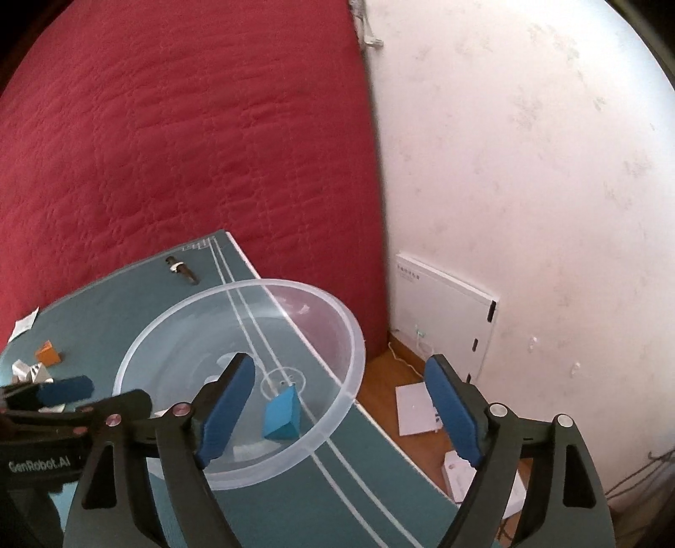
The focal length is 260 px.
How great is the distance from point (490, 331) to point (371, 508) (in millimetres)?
649

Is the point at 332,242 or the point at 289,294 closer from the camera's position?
the point at 289,294

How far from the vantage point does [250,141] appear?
56.4 cm

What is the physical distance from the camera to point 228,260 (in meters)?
0.437

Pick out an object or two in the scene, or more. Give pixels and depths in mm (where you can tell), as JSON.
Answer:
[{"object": "blue block", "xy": [282, 415], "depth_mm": 158}, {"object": "clear plastic bowl", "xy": [355, 337]}]

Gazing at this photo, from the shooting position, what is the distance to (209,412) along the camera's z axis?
68 millimetres

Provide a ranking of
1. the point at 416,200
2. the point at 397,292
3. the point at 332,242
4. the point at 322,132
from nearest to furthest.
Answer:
1. the point at 322,132
2. the point at 416,200
3. the point at 332,242
4. the point at 397,292

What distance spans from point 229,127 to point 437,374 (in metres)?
0.681

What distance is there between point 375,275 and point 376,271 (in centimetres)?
1.5

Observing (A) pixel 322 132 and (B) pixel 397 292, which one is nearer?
(A) pixel 322 132

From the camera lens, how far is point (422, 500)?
111 mm

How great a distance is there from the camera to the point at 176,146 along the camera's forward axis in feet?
1.555

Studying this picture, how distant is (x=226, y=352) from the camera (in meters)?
0.239

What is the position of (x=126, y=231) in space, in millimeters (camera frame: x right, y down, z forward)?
(-528, -139, 485)

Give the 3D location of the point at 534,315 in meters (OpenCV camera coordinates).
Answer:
(0.474, 0.067, 0.495)

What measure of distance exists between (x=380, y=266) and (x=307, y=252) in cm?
30.3

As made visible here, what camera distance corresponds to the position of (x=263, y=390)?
0.647ft

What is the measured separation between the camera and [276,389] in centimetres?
19.8
